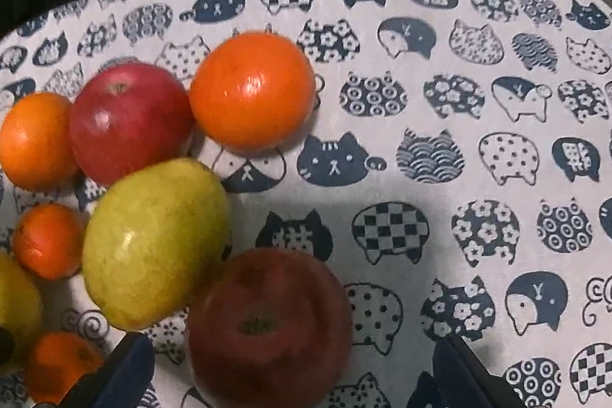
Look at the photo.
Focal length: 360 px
### Find the true width of the dark red apple at (268, 335). (in cm)
About 6 centimeters

### Estimate the camera's range to the dark red apple at (268, 335). (in cm)
About 12 centimeters

